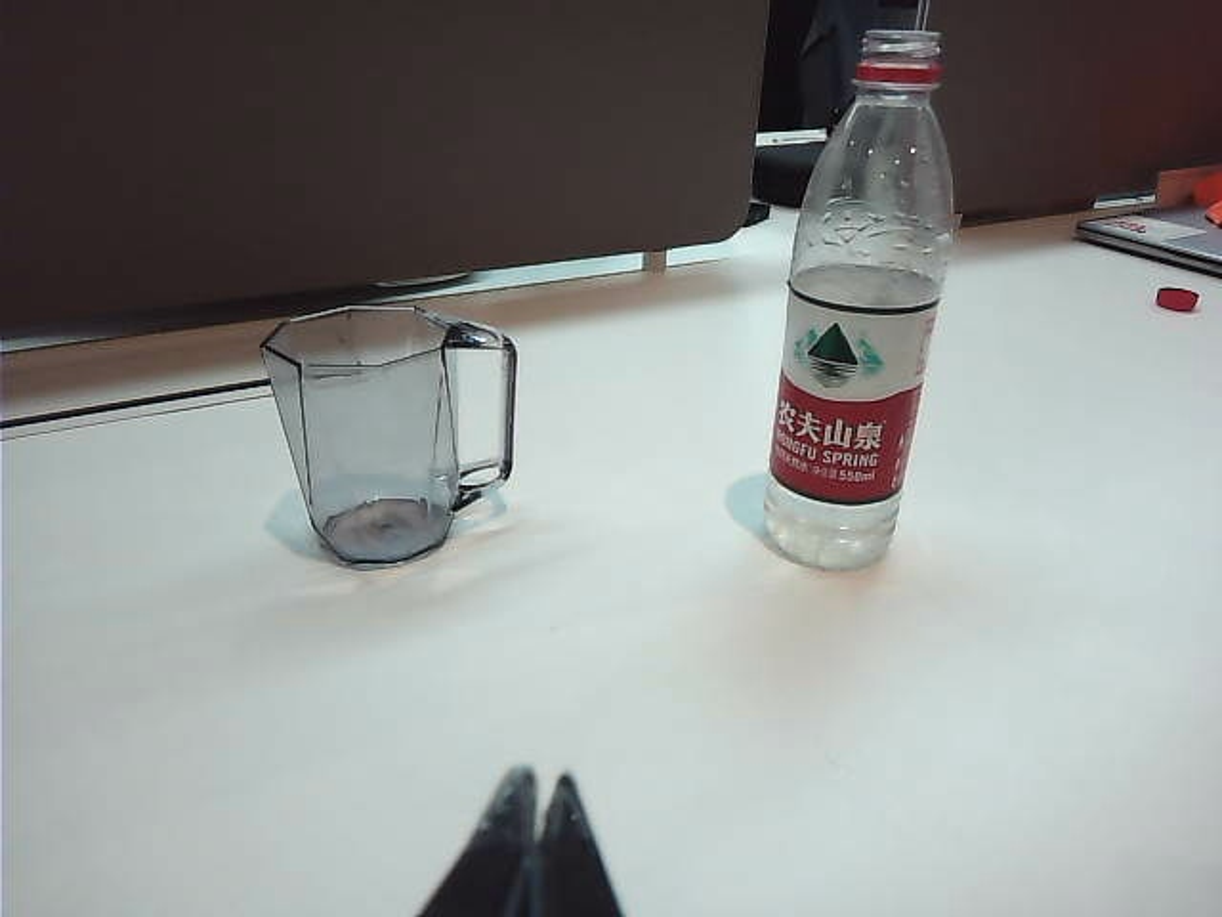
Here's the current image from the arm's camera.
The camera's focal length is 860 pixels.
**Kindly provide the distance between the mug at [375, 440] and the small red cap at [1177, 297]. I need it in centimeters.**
Best guess: 73.9 centimeters.

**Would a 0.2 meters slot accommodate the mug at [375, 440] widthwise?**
yes

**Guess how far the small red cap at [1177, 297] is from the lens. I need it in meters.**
It's roughly 0.781 meters from the lens.

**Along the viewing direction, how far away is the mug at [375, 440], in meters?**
Estimated at 0.375 meters.

